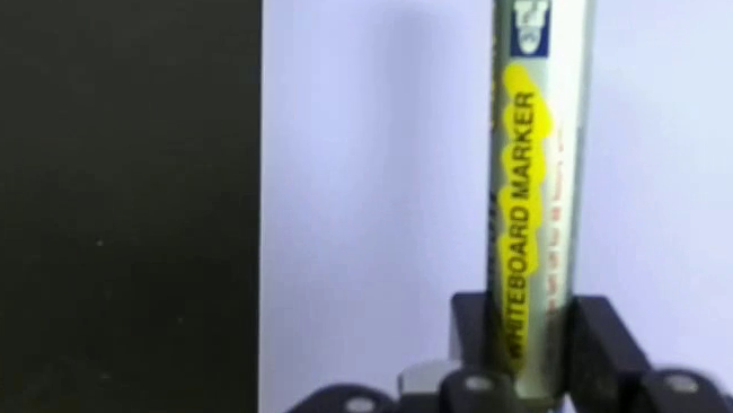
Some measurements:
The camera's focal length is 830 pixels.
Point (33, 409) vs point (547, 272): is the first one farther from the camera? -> Yes.
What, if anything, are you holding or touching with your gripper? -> A whiteboard marker
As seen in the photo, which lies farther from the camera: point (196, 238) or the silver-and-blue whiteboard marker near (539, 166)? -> Point (196, 238).
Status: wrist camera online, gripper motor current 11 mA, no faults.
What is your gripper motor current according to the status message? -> 11 mA
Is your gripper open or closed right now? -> Closed around an object
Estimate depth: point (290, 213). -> 22.1 cm.
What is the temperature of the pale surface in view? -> Can't tell from the photo
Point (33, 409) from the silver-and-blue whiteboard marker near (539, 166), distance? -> 16.1 cm.
